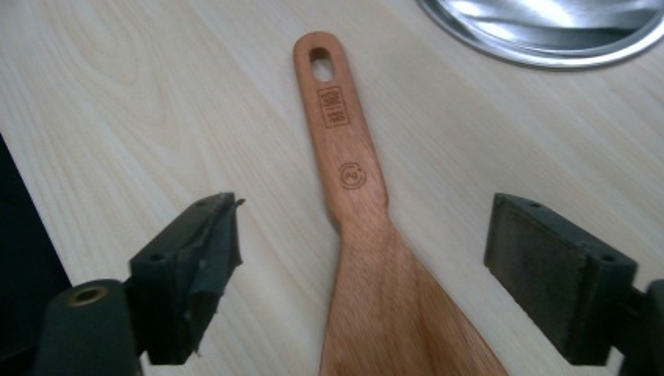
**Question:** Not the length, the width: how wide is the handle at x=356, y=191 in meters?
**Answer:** Approximately 0.023 metres.

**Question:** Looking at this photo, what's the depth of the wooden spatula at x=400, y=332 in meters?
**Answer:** The camera is 0.120 metres from the wooden spatula at x=400, y=332.

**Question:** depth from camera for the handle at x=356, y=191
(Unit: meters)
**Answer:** 0.135 metres, roughly.

